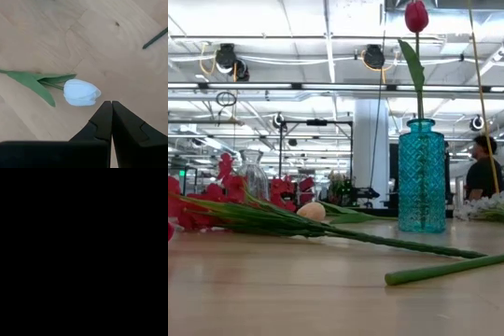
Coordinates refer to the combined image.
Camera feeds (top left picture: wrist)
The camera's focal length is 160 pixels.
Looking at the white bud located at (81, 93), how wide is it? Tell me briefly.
It's about 4.4 cm across.

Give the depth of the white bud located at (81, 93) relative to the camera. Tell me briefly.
It's about 20.0 cm away.

